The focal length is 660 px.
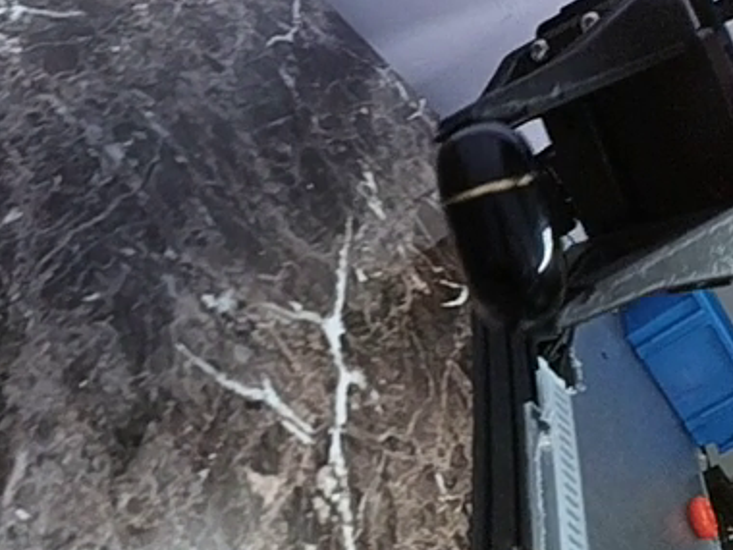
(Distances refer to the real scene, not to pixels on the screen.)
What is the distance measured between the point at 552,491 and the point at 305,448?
0.706ft

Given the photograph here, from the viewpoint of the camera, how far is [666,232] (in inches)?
6.63

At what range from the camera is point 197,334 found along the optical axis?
0.25 meters

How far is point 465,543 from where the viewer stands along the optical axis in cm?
31.0

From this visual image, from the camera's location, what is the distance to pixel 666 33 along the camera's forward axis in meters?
0.16

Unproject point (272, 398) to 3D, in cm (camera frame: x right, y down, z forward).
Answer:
(-3.7, 5.0, 26.4)

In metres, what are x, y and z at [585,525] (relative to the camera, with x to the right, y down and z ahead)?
(0.151, 0.170, 0.415)

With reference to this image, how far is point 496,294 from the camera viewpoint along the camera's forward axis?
5.17 inches

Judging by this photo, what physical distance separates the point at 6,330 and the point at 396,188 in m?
0.34

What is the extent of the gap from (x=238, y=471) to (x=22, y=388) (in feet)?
0.27

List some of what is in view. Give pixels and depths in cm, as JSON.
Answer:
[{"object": "blue bin", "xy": [693, 361], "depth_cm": 75.8}, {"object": "small red knob", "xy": [701, 514], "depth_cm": 60.7}]

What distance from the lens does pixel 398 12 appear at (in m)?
0.69

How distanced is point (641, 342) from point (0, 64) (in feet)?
2.45

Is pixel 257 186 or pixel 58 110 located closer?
pixel 58 110

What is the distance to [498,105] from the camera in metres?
0.15

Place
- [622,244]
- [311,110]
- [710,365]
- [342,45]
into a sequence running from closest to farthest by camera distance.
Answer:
[622,244] < [311,110] < [342,45] < [710,365]

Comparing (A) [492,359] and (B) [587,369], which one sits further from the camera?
(B) [587,369]

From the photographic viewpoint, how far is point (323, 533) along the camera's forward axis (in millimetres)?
243
